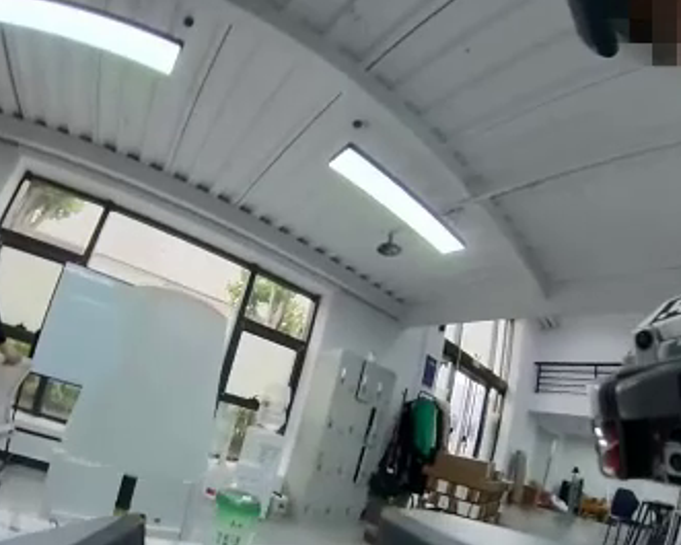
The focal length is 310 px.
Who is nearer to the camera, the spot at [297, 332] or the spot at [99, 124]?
The spot at [99, 124].
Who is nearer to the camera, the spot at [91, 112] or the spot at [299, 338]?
The spot at [91, 112].
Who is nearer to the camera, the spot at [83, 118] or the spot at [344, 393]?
The spot at [83, 118].
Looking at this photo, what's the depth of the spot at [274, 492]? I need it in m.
About 2.52 metres.
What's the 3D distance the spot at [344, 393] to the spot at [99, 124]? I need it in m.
About 3.41 metres.
